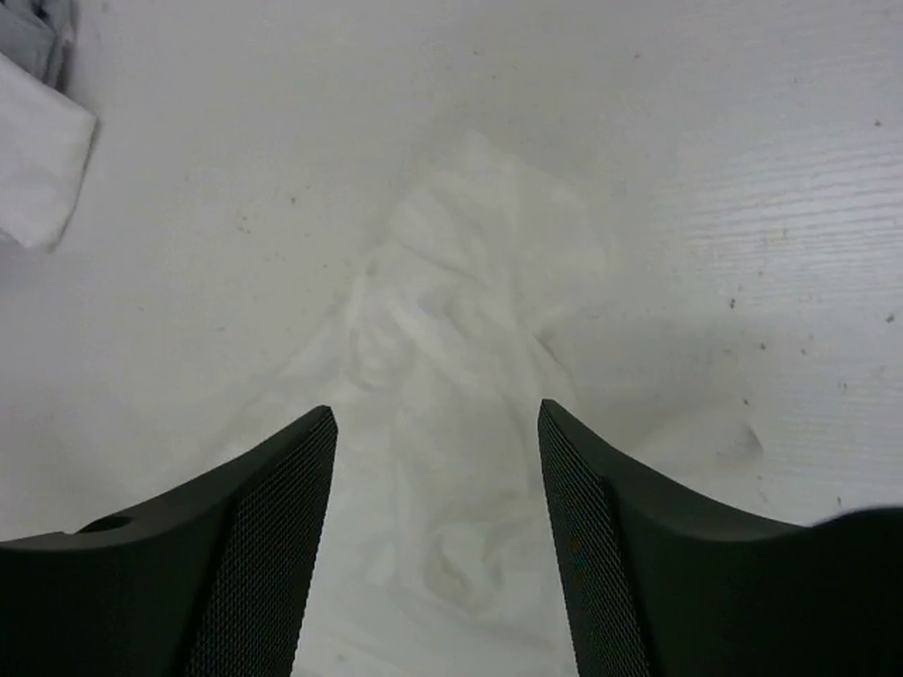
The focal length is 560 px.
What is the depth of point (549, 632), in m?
0.267
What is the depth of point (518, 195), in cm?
25.9
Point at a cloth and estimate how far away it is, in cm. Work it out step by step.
Position in the image: (45, 130)
Edge pixels: (47, 88), (47, 244)
Span in pixels = 244 - 88 = 156 px
Physical span ≈ 11.0 cm
Distance = focal length · physical span / span in pixels = 560 · 11.0 / 156 = 39.5 cm
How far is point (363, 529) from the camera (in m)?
0.312
